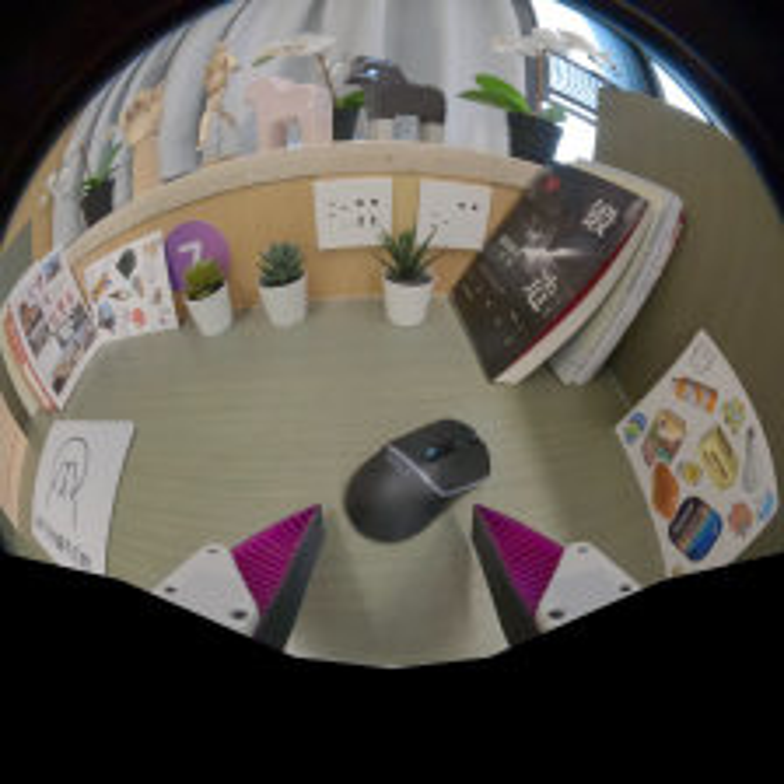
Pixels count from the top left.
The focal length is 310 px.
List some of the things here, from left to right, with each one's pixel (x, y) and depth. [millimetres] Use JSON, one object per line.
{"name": "purple round card", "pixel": [194, 239], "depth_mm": 290}
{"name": "small potted succulent", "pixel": [208, 302], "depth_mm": 299}
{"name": "small potted succulent", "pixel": [281, 271], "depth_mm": 302}
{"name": "white power outlet", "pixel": [351, 215], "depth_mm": 302}
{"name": "small potted succulent", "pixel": [407, 281], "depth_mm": 332}
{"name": "black computer mouse", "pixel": [418, 474], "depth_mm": 180}
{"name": "white power outlet", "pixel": [453, 215], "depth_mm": 312}
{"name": "black book", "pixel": [572, 236], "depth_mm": 218}

